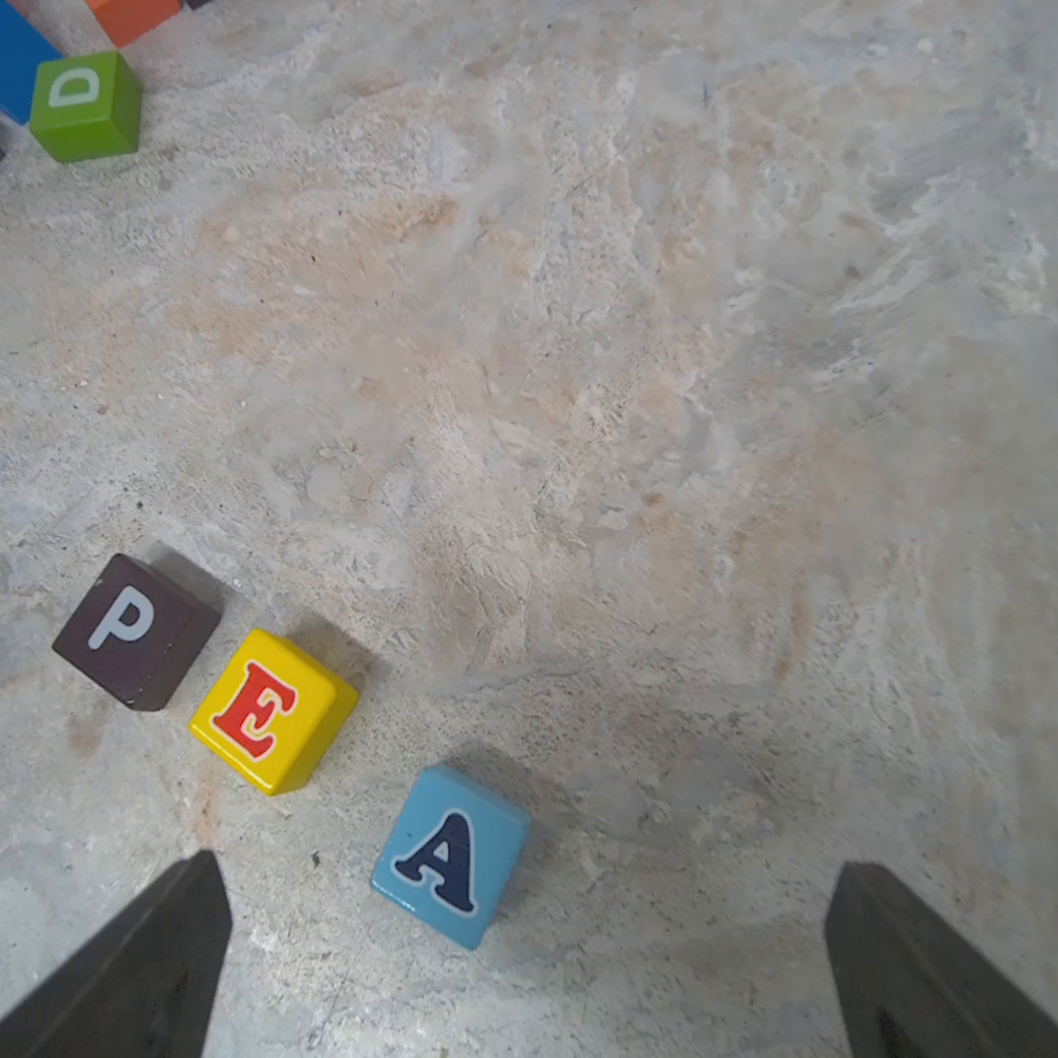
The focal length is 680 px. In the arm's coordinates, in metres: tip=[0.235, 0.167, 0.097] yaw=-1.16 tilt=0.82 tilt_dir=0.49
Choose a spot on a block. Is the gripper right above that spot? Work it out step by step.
Block: pixel (453, 855)
Spot straight below the gripper: (557, 837)
Gap right in the picture ≈ -0.023 m
Gap up in the picture ≈ -0.003 m
Picture right, in the arm's axes = (cos(yaw), sin(yaw)) = (cos(-1.16), sin(-1.16)) = (0.399, -0.917)
Picture up, in the arm's axes = (-sin(yaw), cos(yaw)) = (0.917, 0.399)
Move = gap right × picture right + gap up × picture up = -0.023 × (0.399, -0.917) + (-0.003) × (0.917, 0.399) = (-0.012, 0.020) m
Goal = tip + move = (0.235, 0.167) + (-0.012, 0.020) = (0.223, 0.187) m
Length of the move = √((-0.012)² + 0.020²) = 0.023 m
Lined up (within 0.02 m)? 0.023 ≥ 0.02, so no
